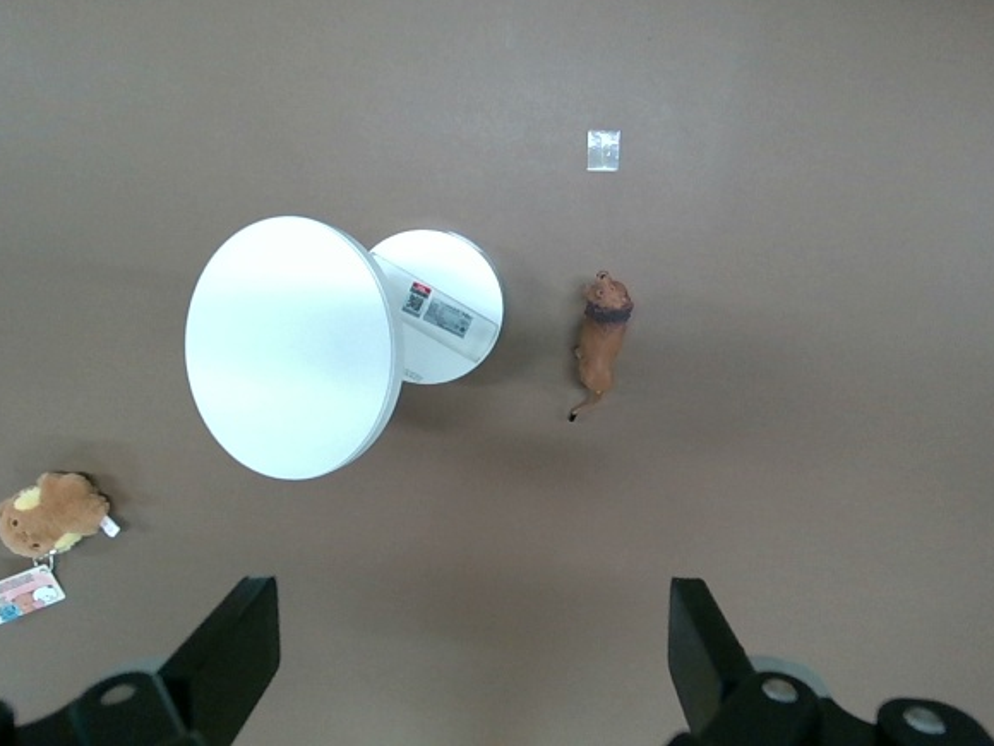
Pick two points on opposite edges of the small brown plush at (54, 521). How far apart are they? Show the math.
True size: about 5.8 cm
Edges: (32, 487), (71, 546)
Size in pixels = sqrt((71 - 32)^2 + (546 - 487)^2) = 71 px
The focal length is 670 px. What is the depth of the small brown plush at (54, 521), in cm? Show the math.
Distance = focal length * true size / size in pixels = 670 * 5.8 / 71 = 54.7 cm
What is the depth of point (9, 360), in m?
0.544
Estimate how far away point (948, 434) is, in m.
0.549
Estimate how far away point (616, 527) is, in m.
0.568
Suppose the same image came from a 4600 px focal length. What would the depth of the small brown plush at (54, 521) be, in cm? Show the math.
Distance = focal length * true size / size in pixels = 4600 * 5.8 / 71 = 375.8 cm
